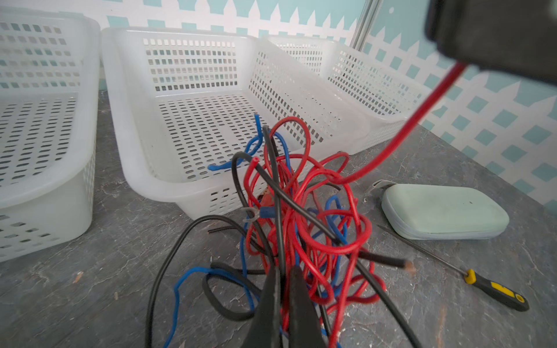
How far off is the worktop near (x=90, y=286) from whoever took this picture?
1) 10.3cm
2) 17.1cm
2
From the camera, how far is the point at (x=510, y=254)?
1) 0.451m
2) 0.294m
2
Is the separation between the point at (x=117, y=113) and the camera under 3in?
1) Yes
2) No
2
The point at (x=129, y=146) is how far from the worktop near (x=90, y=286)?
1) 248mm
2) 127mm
2
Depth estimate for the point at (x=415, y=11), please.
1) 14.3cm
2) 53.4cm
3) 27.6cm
2
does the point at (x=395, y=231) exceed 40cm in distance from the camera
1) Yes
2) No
2
